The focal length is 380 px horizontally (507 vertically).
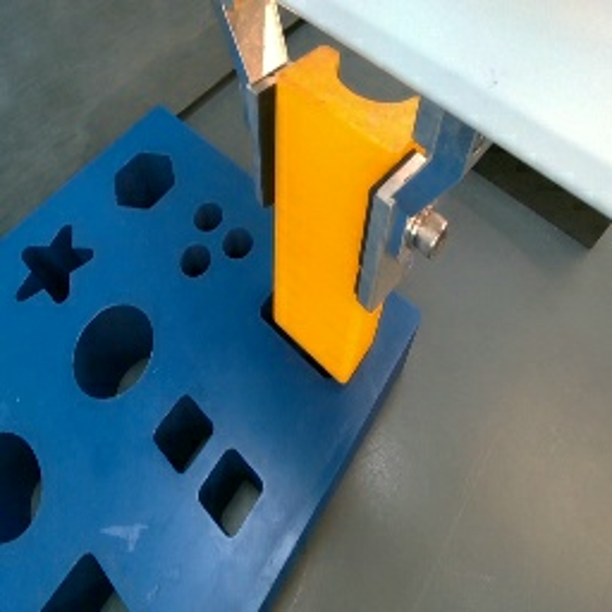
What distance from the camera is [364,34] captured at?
0.267ft

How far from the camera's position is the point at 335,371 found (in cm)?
18.3

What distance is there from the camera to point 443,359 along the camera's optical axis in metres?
0.250

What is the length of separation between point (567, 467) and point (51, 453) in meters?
0.283

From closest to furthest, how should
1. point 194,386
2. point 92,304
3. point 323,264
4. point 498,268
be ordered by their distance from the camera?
point 323,264 < point 194,386 < point 92,304 < point 498,268

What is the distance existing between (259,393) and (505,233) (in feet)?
0.729

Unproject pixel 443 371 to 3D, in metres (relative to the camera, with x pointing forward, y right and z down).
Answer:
(0.246, 0.095, 0.031)

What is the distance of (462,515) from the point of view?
0.211 meters

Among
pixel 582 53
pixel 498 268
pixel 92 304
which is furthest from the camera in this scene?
pixel 498 268

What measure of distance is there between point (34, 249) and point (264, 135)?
0.182 metres

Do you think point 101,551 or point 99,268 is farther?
point 99,268

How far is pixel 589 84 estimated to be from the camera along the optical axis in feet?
0.198

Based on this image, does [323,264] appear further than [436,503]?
No

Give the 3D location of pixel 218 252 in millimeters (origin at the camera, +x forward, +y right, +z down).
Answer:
(227, -49, -26)

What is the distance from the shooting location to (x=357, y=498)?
21.6 centimetres

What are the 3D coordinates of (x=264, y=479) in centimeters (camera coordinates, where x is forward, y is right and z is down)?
(17.3, -1.6, 6.0)

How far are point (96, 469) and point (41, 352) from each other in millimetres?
65

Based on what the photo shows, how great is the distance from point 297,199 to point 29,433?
159 mm

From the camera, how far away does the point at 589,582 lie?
19.7 centimetres

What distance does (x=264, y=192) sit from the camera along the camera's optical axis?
152 mm

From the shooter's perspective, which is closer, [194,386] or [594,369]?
[194,386]

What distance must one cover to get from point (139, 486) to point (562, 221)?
12.69 inches

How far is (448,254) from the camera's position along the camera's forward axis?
285mm
